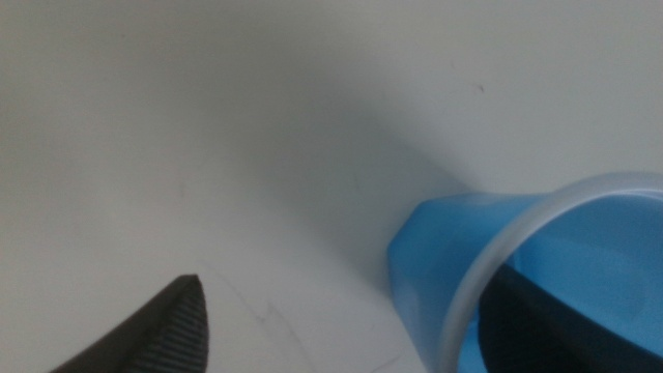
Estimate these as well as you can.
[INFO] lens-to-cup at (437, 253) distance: 14.6 cm.
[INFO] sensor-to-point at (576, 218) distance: 15.5 cm.
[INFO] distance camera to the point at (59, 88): 13.1 cm.
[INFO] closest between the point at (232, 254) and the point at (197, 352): The point at (197, 352).
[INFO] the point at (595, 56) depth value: 16.0 cm.
